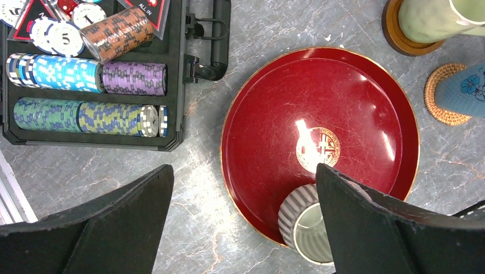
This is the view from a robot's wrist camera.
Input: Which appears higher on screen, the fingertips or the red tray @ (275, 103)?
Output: The red tray @ (275, 103)
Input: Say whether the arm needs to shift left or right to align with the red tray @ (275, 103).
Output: Right
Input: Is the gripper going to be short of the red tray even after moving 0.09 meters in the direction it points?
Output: Yes
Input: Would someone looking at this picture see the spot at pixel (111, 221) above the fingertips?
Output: No
